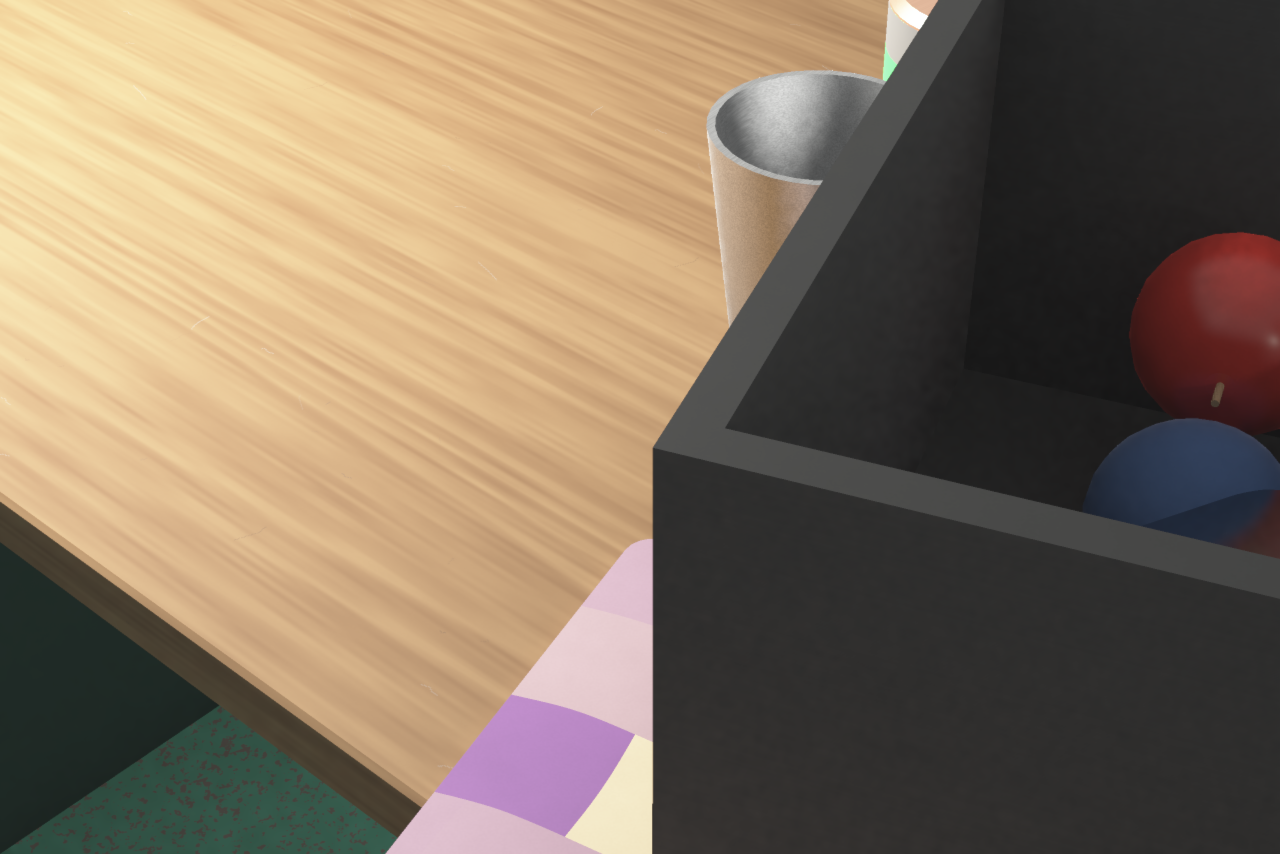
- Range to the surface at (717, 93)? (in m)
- 0.959 m
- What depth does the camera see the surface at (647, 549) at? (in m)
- 0.697 m
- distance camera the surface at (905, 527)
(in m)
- 0.450 m
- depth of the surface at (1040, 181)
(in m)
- 0.717 m
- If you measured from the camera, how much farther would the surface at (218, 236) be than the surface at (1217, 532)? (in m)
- 0.293 m
